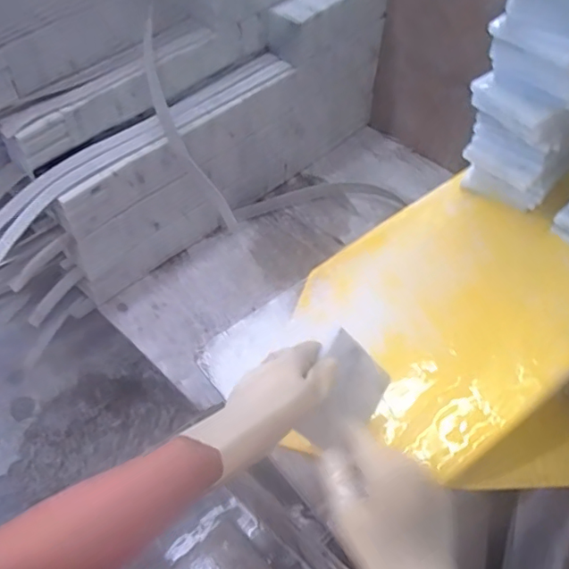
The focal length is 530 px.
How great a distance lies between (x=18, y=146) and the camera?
1.185 m

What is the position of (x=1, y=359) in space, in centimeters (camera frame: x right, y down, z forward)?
(-83.4, 23.3, 165.5)

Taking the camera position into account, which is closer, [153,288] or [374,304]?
[374,304]

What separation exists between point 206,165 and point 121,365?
0.623 m

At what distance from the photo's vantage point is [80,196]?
3.885ft

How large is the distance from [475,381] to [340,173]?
3.969 feet

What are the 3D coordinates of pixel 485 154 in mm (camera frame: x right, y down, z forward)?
(267, -169, 706)

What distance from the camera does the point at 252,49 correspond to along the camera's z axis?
1.432 metres

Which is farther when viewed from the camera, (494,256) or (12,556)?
(494,256)

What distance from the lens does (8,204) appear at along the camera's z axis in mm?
1195

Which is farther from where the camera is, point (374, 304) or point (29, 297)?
point (29, 297)

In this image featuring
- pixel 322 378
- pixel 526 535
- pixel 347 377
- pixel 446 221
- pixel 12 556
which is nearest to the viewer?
pixel 12 556

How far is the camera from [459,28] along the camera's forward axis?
56.03 inches

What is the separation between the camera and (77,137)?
124.0cm

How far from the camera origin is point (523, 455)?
2.016 ft

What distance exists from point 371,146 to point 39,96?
0.932 m

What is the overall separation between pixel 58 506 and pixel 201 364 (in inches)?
11.09

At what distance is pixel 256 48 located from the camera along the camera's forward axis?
1.438 m

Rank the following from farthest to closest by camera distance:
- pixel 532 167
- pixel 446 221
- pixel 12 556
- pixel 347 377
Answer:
pixel 446 221, pixel 532 167, pixel 347 377, pixel 12 556

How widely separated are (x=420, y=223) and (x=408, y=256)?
0.063 metres

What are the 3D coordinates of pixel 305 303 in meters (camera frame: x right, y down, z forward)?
(0.029, 0.026, 0.674)

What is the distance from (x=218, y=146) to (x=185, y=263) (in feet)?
1.033

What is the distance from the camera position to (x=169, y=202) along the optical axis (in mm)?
1362
